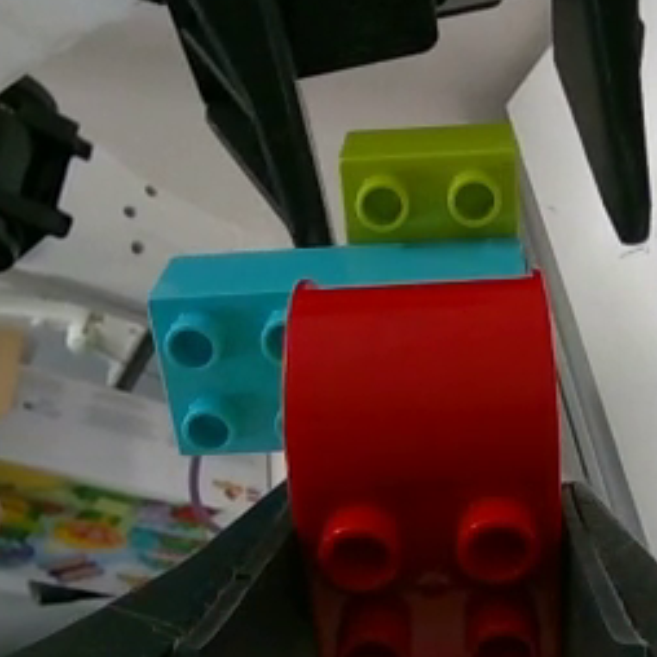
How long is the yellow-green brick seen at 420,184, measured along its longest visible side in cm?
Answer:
~3.0 centimetres
